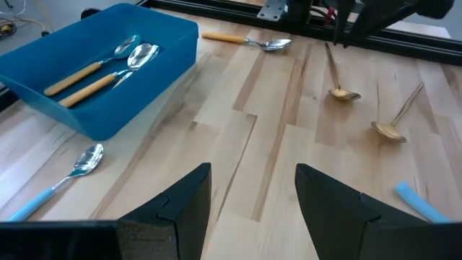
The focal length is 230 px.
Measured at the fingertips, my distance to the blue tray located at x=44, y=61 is 42.0 cm.
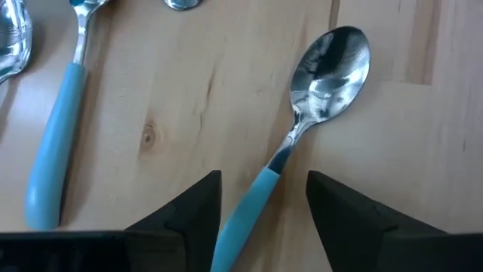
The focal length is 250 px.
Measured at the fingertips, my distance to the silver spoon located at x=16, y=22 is 15.4 cm.
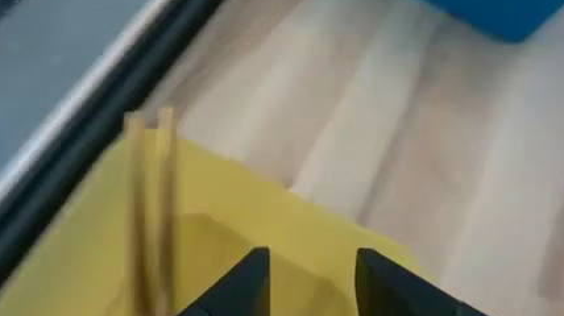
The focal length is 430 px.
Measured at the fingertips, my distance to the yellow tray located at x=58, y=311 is 14.8 cm.
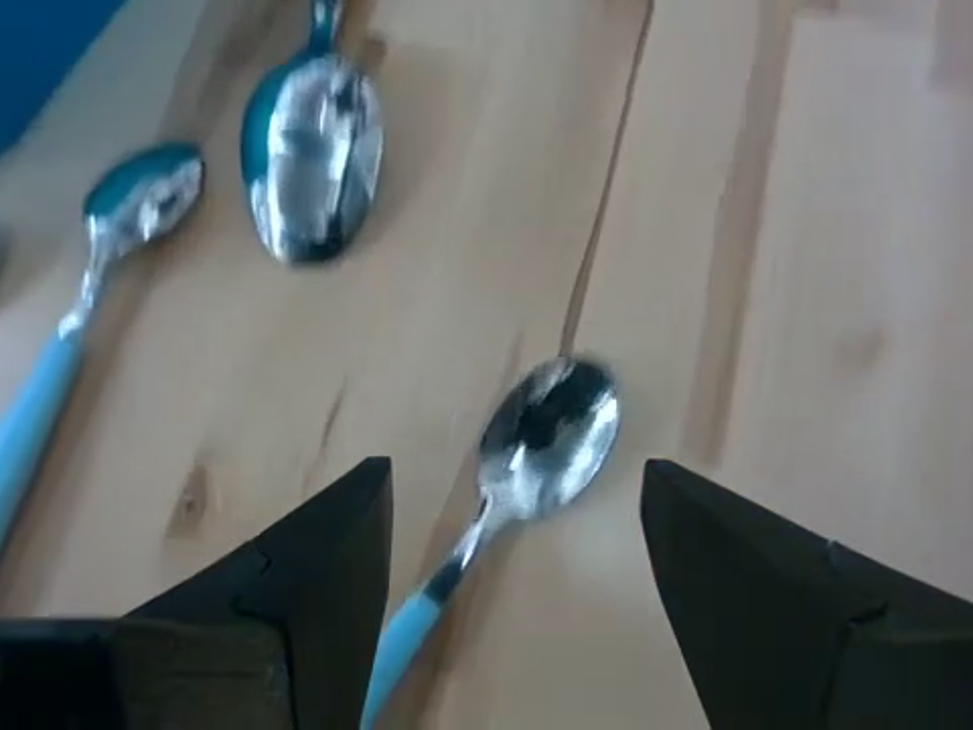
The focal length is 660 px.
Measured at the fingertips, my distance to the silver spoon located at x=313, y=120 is 13.0 cm.
